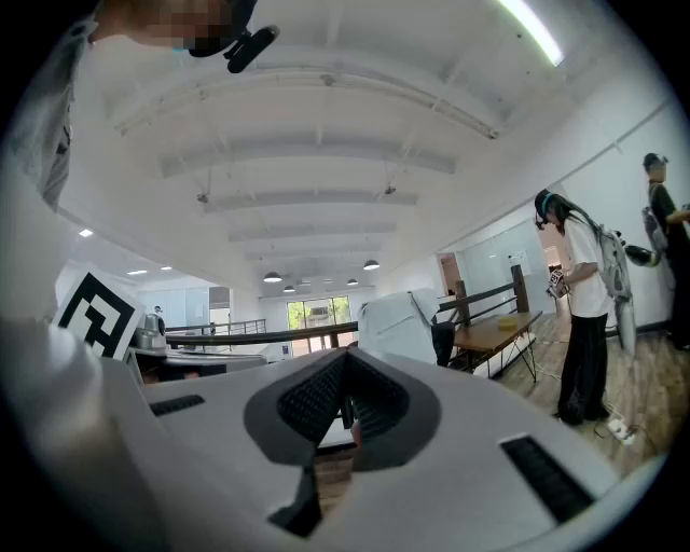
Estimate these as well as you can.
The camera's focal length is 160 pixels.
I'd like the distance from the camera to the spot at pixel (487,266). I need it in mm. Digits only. 3980
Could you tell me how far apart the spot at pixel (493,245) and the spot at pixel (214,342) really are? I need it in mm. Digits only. 6047
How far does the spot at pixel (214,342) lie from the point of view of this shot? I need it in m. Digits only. 1.211
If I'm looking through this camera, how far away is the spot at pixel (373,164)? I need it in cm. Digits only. 274.4
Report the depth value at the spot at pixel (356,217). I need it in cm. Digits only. 458.0
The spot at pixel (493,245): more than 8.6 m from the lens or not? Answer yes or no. No.
